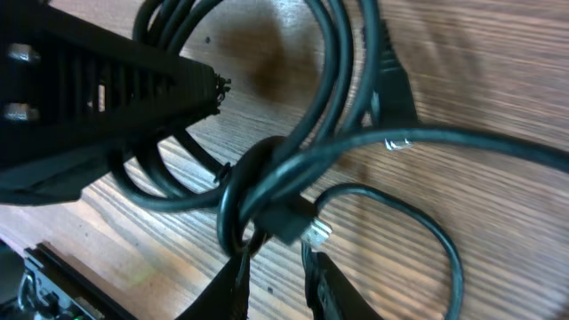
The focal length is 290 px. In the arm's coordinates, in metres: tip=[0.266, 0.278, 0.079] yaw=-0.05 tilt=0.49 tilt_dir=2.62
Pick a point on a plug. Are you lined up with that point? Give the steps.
Plug: at (289, 220)
Spot straight below the gripper: (307, 234)
Gap right in the picture ≈ -0.005 m
Gap up in the picture ≈ 0.008 m
Picture right, in the arm's axes = (cos(yaw), sin(yaw)) = (cos(-0.05), sin(-0.05)) = (0.999, -0.050)
Picture up, in the arm's axes = (-sin(yaw), cos(yaw)) = (0.050, 0.999)
Move = gap right × picture right + gap up × picture up = -0.005 × (0.999, -0.050) + 0.008 × (0.050, 0.999) = (-0.005, 0.008) m
Target = tip + move = (0.266, 0.278) + (-0.005, 0.008) = (0.261, 0.286) m
Length of the move = √((-0.005)² + 0.008²) = 0.009 m
Lined up (within 0.02 m)? 0.009 < 0.02, so yes
